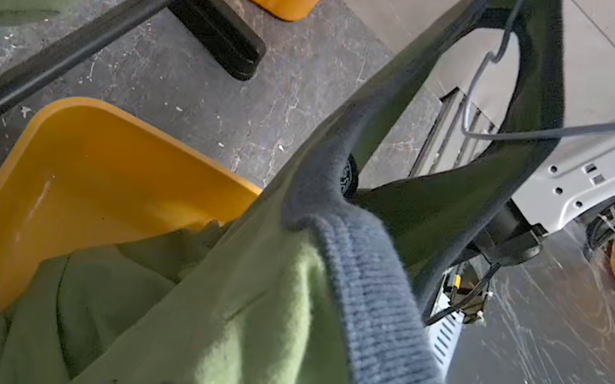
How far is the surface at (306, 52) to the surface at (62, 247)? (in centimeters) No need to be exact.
Roughly 42 cm
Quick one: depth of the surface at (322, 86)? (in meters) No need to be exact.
Roughly 0.67 m
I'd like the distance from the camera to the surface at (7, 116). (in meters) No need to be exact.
Roughly 0.40 m
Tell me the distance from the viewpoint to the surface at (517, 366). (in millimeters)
Roughly 649 mm
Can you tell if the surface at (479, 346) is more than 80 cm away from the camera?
No
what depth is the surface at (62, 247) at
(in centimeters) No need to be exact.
Roughly 37 cm
